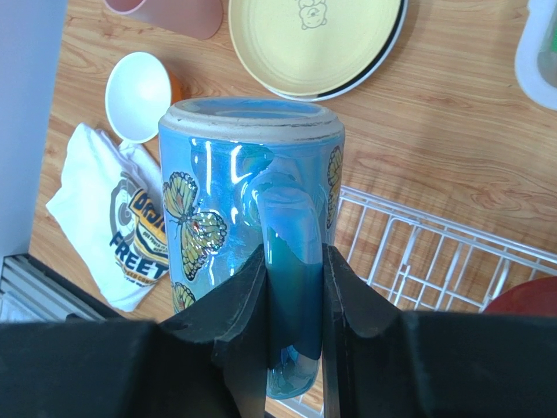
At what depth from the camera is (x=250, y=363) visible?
87mm

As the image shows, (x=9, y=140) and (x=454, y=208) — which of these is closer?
(x=454, y=208)

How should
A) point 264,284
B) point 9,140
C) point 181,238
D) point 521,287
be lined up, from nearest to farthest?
1. point 264,284
2. point 181,238
3. point 521,287
4. point 9,140

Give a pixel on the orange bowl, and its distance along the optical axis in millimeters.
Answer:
(177, 87), 492 millimeters

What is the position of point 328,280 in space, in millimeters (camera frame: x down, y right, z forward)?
(20, 14, 102)

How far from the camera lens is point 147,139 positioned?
493 mm

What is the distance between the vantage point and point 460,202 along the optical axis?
0.377 metres

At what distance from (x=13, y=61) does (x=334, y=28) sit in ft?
1.867

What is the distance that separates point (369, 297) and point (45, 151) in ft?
2.448

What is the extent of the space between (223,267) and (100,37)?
1.929ft

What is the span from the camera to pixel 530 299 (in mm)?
260

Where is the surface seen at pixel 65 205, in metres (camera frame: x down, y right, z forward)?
(-0.006, -0.347, 0.625)

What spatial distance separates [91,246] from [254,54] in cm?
38.7

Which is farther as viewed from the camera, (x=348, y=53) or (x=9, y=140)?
(x=9, y=140)

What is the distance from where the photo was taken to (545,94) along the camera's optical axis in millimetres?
252

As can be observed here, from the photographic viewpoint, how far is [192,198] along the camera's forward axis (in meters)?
0.151

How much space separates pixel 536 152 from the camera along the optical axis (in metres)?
0.342

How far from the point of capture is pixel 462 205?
376 millimetres
